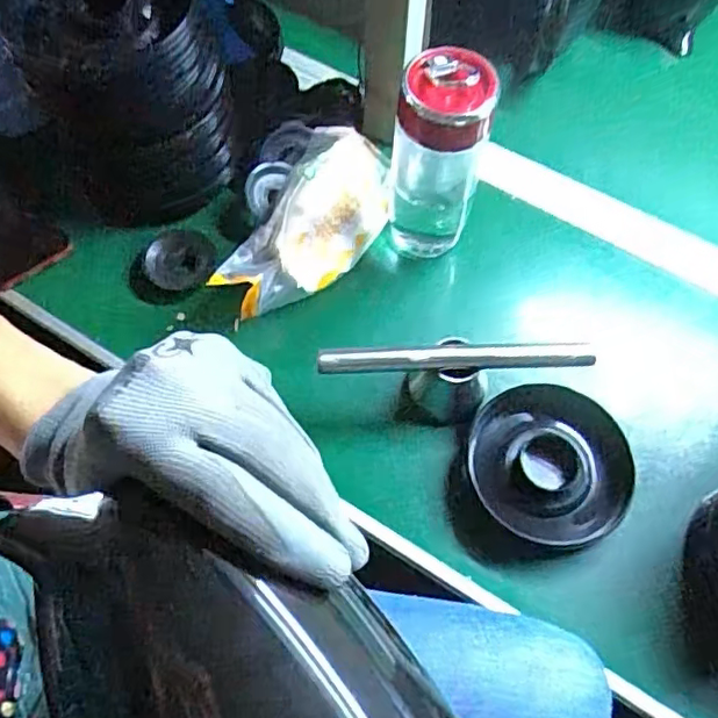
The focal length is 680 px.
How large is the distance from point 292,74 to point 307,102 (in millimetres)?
35

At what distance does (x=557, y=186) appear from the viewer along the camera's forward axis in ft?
2.242

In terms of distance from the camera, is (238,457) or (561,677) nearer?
(238,457)

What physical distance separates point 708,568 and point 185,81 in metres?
0.536

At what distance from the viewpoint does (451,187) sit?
1.754 feet

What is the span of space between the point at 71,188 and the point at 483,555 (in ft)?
1.731

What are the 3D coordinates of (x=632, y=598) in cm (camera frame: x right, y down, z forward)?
(19.7, 17.3, 49.0)

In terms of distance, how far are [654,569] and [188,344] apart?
40.0 cm

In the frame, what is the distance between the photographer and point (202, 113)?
0.571 meters

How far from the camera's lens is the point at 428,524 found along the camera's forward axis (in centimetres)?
51.9

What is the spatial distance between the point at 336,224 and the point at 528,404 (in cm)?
21.8

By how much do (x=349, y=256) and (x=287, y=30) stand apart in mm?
258

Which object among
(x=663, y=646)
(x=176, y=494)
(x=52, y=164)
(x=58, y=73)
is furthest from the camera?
(x=52, y=164)

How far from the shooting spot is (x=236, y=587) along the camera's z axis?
228 mm

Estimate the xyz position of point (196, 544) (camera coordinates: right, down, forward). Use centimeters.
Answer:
(-5.4, 6.2, 22.6)

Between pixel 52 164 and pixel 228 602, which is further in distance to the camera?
pixel 52 164

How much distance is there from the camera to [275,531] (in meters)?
0.223

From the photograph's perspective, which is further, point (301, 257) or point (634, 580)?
point (301, 257)

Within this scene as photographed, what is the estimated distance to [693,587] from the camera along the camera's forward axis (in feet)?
1.618

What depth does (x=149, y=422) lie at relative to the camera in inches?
9.10

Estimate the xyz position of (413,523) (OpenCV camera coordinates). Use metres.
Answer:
(0.041, 0.126, 0.521)

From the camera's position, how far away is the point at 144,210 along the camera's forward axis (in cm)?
69.9

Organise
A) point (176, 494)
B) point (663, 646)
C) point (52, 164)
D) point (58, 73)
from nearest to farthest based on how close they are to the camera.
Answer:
point (176, 494) < point (663, 646) < point (58, 73) < point (52, 164)
